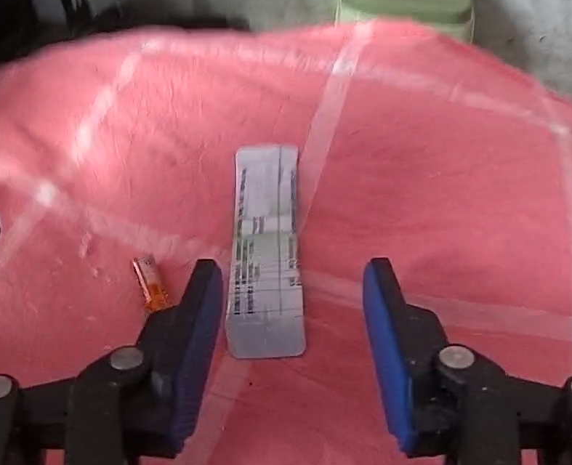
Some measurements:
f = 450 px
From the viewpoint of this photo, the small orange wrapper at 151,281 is fourteen centimetres away.
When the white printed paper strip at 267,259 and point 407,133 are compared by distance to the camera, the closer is the white printed paper strip at 267,259.
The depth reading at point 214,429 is eleven centimetres.
